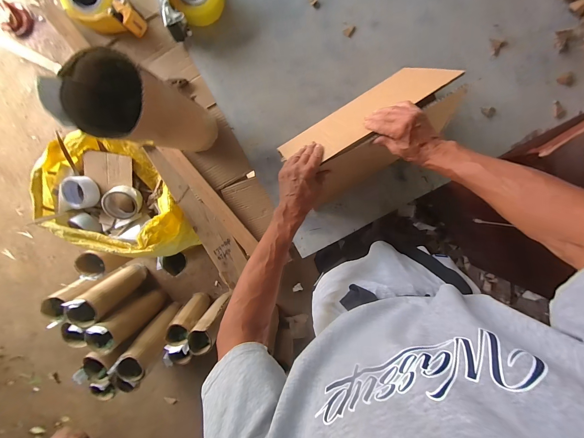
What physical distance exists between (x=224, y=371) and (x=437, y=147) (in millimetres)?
498

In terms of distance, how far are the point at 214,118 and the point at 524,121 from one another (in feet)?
2.69

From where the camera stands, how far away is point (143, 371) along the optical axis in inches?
44.19

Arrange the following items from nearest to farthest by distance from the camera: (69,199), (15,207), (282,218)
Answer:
(282,218)
(69,199)
(15,207)

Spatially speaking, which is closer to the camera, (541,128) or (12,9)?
(541,128)

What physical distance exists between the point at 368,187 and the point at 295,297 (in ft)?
3.34

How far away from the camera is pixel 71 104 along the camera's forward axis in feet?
1.09

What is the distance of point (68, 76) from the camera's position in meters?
0.33

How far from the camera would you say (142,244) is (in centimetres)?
73.0

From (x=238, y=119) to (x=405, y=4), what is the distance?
0.50 m

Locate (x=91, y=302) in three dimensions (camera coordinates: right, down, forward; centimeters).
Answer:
(-88.8, 37.1, 110.3)

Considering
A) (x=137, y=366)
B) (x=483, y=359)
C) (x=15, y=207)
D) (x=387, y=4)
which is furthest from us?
(x=15, y=207)

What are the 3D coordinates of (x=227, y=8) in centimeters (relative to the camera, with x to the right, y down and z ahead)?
(-15.9, -52.4, 61.7)

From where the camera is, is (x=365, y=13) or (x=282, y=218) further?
(x=365, y=13)

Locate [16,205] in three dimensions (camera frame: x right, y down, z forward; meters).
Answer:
(-1.590, -0.078, 1.435)

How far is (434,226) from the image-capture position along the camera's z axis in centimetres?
140.7

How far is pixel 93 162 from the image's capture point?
0.72 metres

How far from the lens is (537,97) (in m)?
0.66

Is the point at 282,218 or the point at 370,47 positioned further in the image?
the point at 370,47

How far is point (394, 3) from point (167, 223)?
82.8 centimetres

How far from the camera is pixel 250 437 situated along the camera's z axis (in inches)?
10.00

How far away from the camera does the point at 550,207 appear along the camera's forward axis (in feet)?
1.03

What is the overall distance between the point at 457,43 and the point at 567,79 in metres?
0.32
